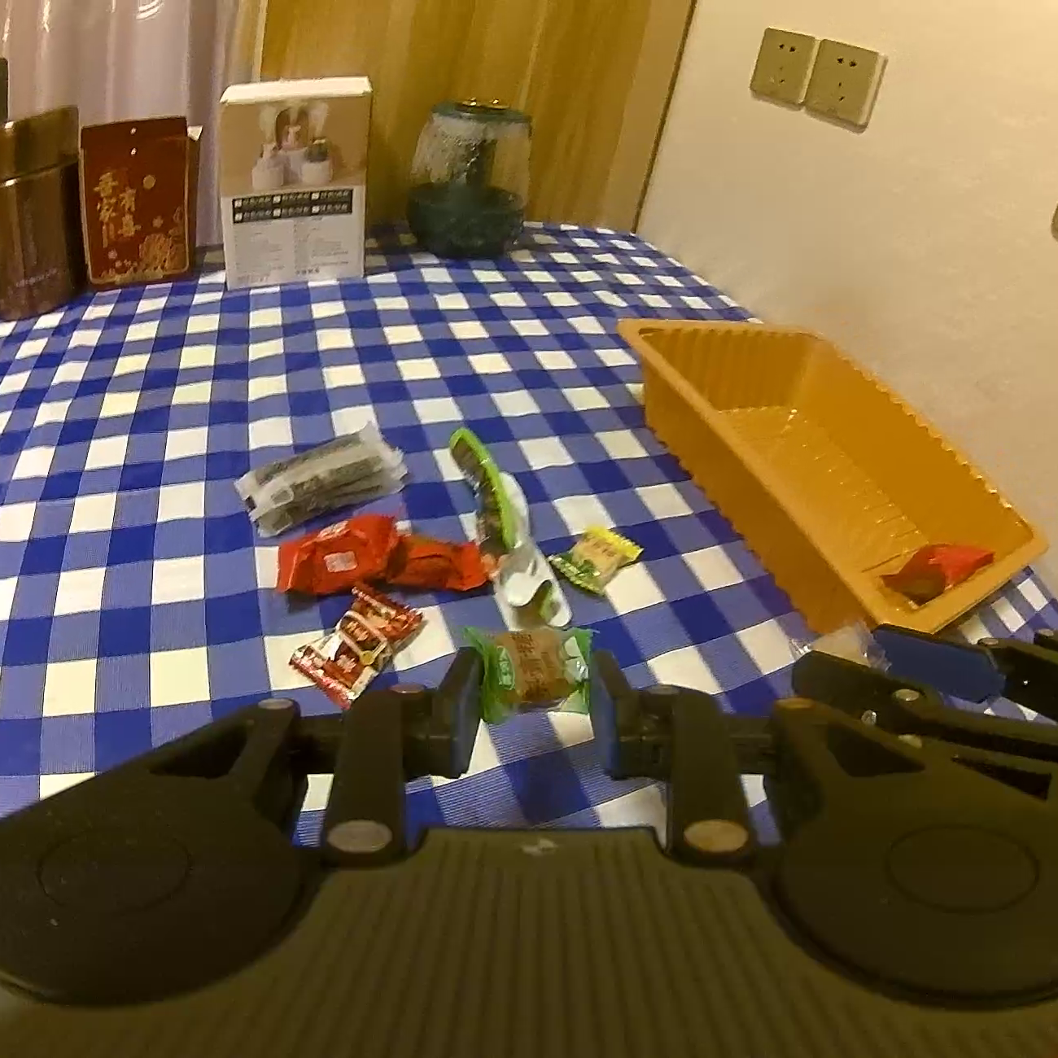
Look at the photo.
- distance from the green-and-silver pouch seen at (501,521) to the yellow-green candy seen at (596,558): 2.1 inches
- line length the dark seaweed pack seen at (322,483) to the green-wrapped pastry seen at (531,671): 7.7 inches
- width of the yellow-green candy seen at (596,558): 1.1 inches
